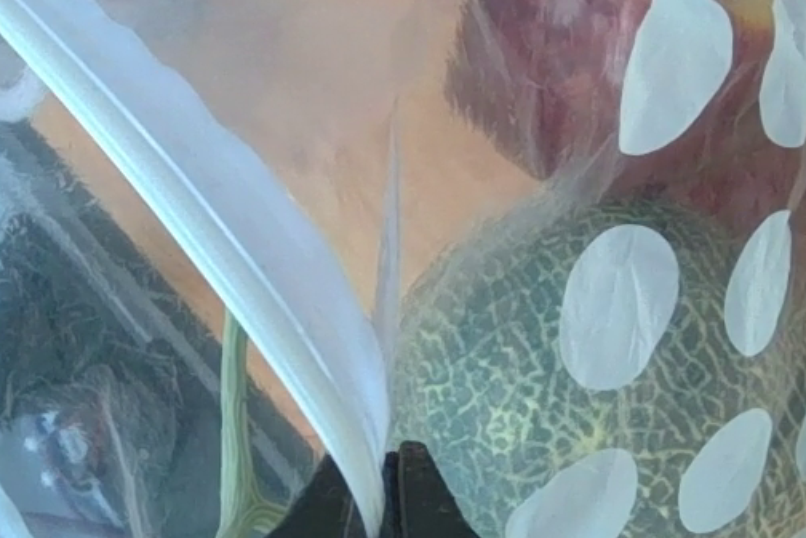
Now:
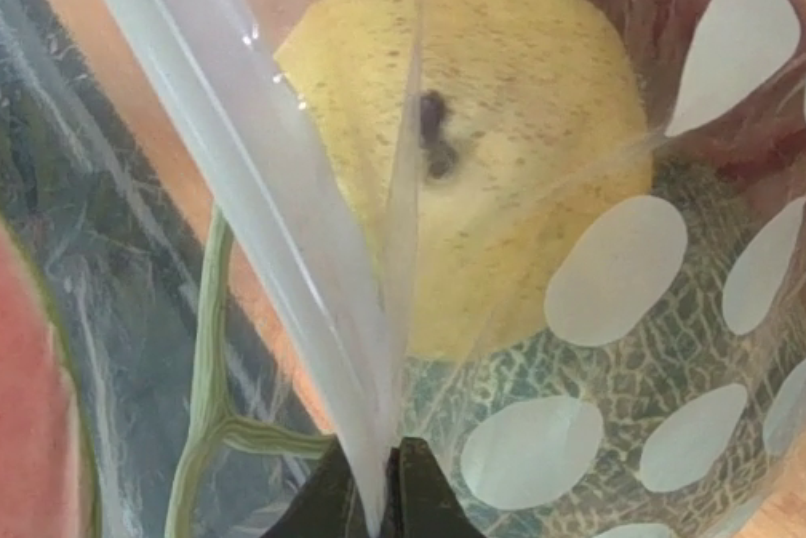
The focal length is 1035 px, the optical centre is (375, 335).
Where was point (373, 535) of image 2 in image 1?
on the gripper
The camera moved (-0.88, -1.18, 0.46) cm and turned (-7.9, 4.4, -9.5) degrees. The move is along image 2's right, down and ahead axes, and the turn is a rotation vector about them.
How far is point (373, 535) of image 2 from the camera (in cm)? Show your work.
In image 1: it moves with the camera, so can't triangulate
Estimated depth: about 10.6 cm
